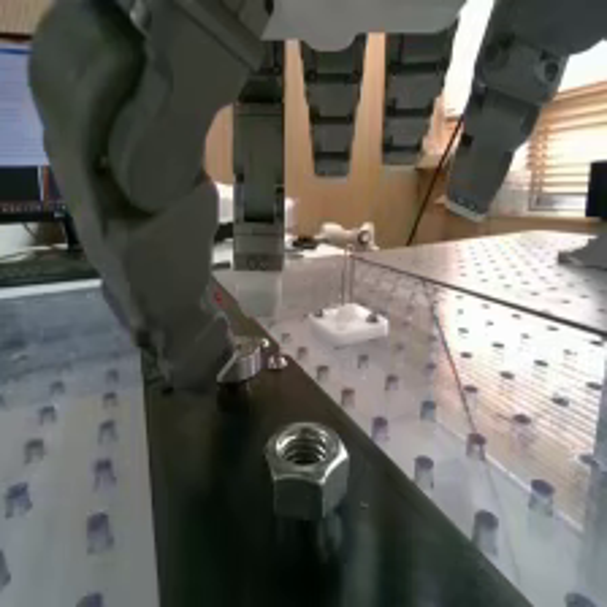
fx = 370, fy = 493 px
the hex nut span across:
0.018 m
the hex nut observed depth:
0.081 m
